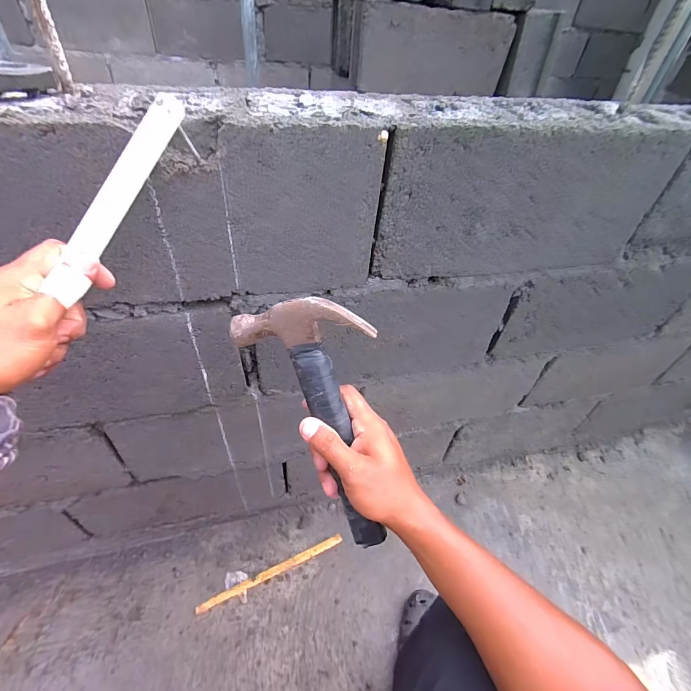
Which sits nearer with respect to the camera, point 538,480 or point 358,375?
point 358,375

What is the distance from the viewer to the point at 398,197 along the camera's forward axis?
0.409 m

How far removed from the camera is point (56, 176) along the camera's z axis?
0.314 metres

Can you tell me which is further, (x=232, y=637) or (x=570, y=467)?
(x=570, y=467)

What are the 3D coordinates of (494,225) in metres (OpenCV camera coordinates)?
(0.189, -0.152, 0.467)

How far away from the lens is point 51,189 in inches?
12.60

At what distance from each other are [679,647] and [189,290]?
127.8cm

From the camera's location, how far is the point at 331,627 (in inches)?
30.74

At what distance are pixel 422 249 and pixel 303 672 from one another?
83.0cm

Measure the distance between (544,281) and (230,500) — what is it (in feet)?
2.508

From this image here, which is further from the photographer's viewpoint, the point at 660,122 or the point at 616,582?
the point at 616,582

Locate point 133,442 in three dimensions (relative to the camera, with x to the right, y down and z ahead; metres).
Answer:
(-0.346, 0.159, 0.600)

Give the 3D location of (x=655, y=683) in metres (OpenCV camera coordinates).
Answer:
(0.669, 0.730, 0.794)

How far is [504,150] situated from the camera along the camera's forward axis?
0.399 meters

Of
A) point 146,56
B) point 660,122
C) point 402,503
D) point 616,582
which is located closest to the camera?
point 402,503

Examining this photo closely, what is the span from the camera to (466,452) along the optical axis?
38.85 inches

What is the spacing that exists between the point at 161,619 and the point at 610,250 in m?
1.070

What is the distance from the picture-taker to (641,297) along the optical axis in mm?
668

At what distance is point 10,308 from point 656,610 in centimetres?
133.2

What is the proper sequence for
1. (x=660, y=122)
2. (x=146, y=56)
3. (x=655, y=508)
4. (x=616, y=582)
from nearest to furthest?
(x=660, y=122) < (x=616, y=582) < (x=655, y=508) < (x=146, y=56)

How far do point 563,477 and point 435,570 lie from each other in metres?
0.941

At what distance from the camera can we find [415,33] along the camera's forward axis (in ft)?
2.913

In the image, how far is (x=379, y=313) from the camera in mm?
535
